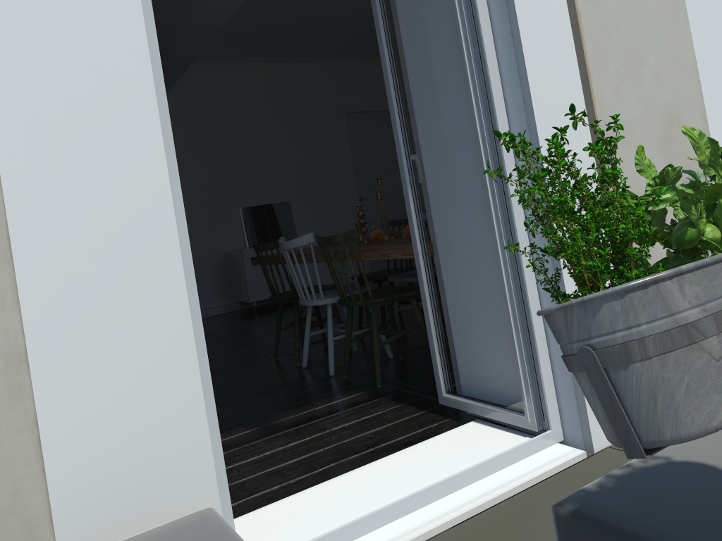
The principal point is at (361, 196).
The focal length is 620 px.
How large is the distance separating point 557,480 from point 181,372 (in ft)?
3.94

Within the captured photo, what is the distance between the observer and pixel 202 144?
7610 mm

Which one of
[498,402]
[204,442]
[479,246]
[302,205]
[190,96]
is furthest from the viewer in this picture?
[479,246]

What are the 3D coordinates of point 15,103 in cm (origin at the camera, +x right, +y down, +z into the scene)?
(-72, -19, 129)

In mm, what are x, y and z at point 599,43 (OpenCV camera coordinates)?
(814, -523, 2117)

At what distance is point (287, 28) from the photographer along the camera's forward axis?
696 centimetres

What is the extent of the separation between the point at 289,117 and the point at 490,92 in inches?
247

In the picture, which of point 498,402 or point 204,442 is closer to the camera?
point 204,442

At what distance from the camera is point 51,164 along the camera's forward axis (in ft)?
4.30

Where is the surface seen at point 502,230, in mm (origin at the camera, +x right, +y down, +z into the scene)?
(494, 119, 2168)

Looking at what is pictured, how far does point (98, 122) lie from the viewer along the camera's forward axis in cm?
137

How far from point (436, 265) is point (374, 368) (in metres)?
11.6

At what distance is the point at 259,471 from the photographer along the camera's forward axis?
2.34 metres

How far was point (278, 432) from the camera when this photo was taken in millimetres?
2756

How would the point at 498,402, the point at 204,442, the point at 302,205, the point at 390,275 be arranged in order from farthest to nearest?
the point at 498,402 → the point at 302,205 → the point at 390,275 → the point at 204,442

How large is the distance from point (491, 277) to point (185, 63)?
11.5 metres

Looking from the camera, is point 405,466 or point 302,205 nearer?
point 405,466

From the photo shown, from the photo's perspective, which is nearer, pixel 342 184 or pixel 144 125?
pixel 144 125

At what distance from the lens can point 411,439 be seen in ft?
7.88

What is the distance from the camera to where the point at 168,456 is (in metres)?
1.36

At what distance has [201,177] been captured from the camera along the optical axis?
298 inches

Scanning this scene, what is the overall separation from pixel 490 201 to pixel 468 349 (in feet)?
43.7

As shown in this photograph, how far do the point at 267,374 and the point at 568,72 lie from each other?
8.82 feet
